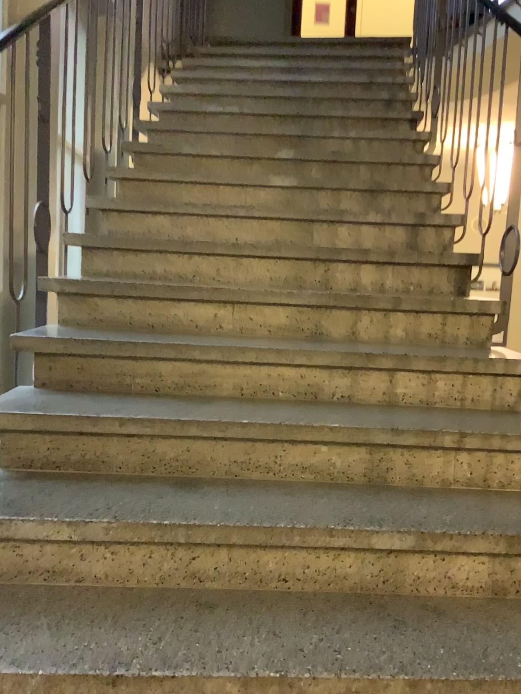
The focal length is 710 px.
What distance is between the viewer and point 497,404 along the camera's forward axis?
7.06 feet

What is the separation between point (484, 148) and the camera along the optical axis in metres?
2.81

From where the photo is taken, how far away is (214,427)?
191 centimetres

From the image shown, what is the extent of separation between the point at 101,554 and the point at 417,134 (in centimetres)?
310

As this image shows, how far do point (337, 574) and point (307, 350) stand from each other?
821 millimetres

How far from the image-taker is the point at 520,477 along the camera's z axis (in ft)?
6.32

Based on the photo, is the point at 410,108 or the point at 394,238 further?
the point at 410,108

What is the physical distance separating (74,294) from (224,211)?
806 mm

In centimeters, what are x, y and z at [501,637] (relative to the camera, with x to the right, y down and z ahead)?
(49, 59, 145)

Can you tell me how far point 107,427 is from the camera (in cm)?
188

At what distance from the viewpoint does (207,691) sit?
4.27 ft

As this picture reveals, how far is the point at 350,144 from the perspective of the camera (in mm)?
3755

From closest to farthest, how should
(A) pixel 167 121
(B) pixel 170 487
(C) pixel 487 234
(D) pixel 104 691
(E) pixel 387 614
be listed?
(D) pixel 104 691 < (E) pixel 387 614 < (B) pixel 170 487 < (C) pixel 487 234 < (A) pixel 167 121

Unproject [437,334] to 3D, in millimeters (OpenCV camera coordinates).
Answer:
(597, -42, 2377)

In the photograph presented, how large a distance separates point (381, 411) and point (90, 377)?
88 cm

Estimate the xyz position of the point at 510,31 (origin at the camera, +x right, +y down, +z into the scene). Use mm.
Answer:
(935, -1179, 2608)

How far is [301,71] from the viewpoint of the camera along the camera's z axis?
4798 mm

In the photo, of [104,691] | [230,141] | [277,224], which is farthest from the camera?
[230,141]

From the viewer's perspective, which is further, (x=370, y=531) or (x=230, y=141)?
(x=230, y=141)

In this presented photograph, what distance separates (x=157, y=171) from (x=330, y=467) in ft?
6.53

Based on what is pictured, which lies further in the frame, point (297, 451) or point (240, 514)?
point (297, 451)

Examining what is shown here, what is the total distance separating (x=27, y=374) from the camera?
2241 mm

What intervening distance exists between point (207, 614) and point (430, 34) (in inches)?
138
